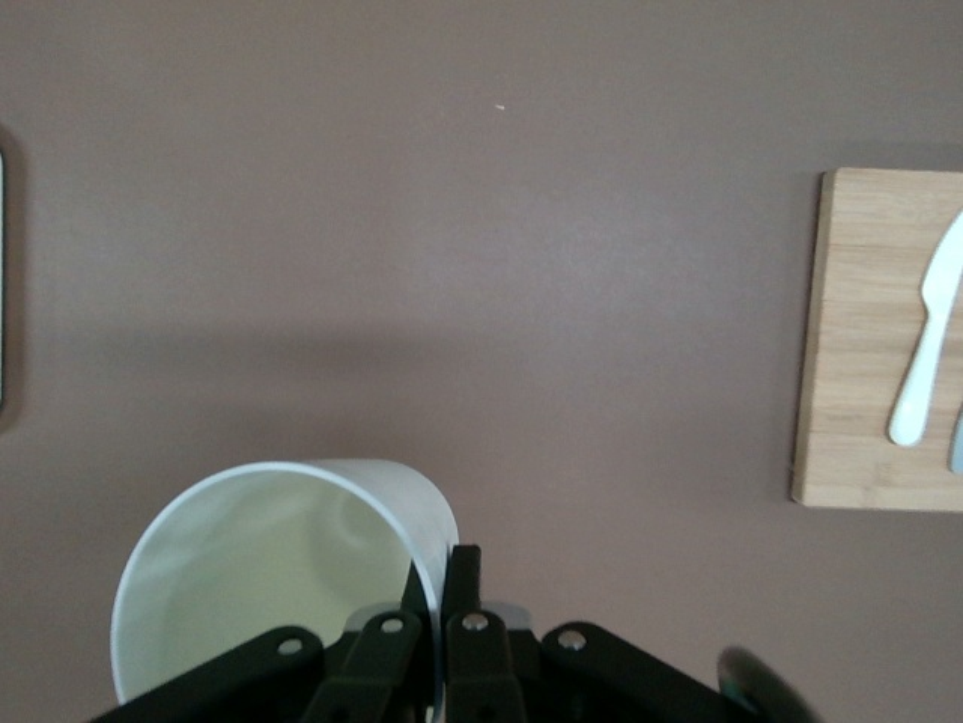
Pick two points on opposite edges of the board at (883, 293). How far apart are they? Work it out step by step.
Physical span ≈ 23.7 cm
Opposite edges: (877, 508), (888, 171)
Apparent span = √((888 - 877)² + (508 - 171)²) = 337 px
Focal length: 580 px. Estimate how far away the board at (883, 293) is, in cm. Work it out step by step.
Depth = focal length × physical span / apparent span = 580 × 23.7 / 337 = 40.8 cm
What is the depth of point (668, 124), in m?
0.397
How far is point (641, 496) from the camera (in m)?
0.423
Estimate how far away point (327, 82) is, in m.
0.388
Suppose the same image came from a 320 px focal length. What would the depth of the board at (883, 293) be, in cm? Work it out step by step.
Depth = focal length × physical span / apparent span = 320 × 23.7 / 337 = 22.5 cm
